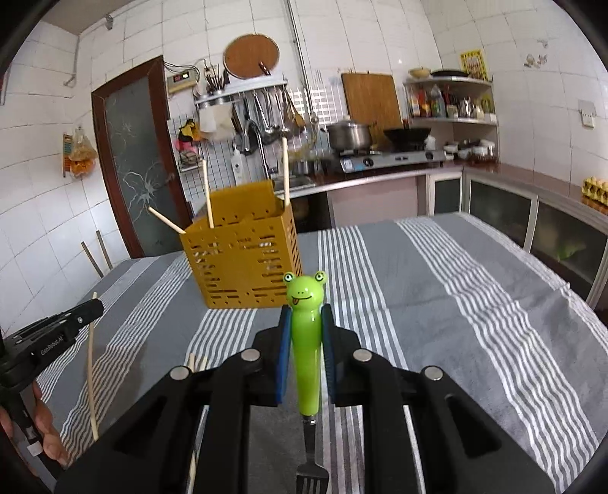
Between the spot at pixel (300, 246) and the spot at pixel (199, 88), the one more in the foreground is the spot at pixel (300, 246).
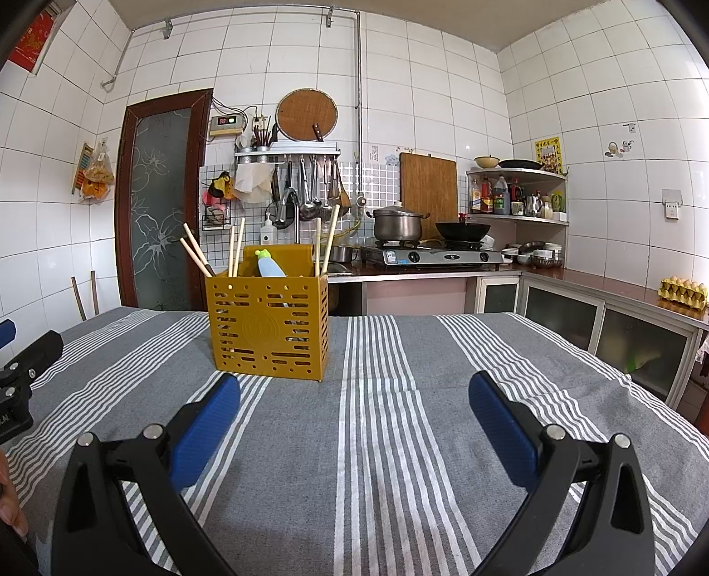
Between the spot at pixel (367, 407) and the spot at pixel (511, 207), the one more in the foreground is the spot at pixel (367, 407).
